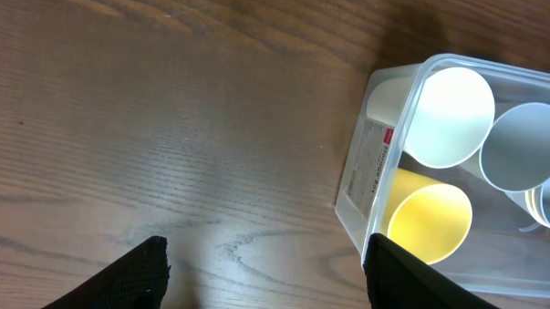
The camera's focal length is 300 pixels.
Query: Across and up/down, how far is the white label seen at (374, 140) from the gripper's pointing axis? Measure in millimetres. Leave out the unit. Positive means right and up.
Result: (100, -38)
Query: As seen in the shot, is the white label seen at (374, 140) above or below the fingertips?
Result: above
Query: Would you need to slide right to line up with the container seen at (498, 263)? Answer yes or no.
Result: yes
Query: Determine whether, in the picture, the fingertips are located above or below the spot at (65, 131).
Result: below
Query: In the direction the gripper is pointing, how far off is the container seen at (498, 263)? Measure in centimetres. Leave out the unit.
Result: 20.7
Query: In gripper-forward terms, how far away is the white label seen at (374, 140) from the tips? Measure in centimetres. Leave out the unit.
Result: 16.3
